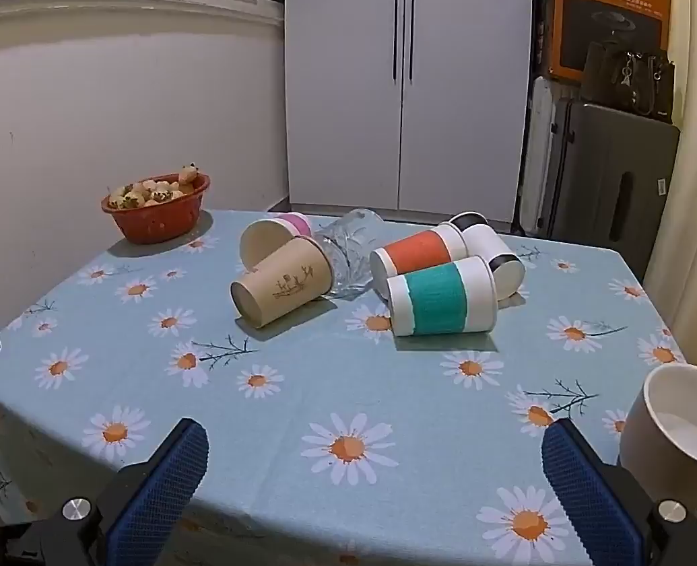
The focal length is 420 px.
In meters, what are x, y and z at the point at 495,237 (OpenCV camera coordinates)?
(0.162, -0.052, 0.439)

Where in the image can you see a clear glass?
[351, 250]

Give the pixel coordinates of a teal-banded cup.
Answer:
(443, 304)

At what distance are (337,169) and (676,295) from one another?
140.6 cm

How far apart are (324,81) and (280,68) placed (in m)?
0.23

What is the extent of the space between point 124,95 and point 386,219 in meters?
1.23

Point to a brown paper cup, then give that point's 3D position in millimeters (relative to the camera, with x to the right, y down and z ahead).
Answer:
[282,289], at (-62, 6, 385)

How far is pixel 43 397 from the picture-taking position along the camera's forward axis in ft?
0.99

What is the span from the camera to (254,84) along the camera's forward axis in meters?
1.46

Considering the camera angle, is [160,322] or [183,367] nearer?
[183,367]

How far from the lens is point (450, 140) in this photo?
5.182 feet

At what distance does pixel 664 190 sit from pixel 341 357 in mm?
1189

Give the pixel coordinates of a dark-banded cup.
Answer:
(494,257)

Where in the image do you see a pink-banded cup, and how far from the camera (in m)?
[273,235], 0.458 m

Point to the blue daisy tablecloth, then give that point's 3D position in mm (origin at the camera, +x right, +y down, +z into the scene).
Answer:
(309,374), at (-33, 76, 340)

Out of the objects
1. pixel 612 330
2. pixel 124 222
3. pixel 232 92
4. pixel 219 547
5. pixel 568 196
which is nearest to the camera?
pixel 219 547

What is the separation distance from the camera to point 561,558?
0.589 feet

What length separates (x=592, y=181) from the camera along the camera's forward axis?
3.427 feet

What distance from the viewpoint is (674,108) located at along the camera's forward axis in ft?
2.96

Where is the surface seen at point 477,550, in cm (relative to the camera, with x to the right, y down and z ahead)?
(7.3, 15.4, 19.4)

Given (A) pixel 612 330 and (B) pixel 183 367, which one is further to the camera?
(A) pixel 612 330

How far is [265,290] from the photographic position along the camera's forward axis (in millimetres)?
376

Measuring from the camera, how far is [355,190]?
1791 mm
